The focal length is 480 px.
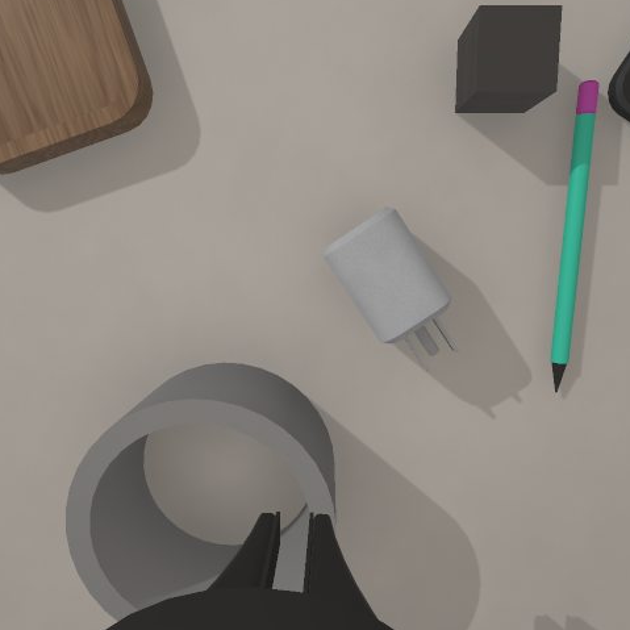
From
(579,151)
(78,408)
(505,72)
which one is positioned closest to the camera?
(505,72)

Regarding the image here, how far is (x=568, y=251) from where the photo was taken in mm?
189

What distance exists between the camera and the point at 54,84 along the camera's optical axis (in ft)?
0.62

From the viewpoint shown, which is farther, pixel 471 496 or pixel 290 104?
pixel 471 496

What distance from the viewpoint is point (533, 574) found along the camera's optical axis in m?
0.22

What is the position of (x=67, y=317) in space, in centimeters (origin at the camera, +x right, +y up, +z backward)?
(-10.5, -0.1, -20.5)

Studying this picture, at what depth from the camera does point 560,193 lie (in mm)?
191

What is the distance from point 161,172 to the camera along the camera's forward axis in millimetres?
195

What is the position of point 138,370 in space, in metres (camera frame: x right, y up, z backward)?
(-0.076, -0.024, -0.207)

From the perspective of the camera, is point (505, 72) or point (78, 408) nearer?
point (505, 72)

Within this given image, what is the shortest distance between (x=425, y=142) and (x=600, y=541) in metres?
0.19

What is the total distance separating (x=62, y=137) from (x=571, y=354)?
220mm

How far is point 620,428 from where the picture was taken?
20.5cm

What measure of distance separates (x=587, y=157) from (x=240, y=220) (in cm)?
13.8

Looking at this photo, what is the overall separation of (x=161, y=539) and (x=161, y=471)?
0.090 feet

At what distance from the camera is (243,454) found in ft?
0.69

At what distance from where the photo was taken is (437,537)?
0.21m
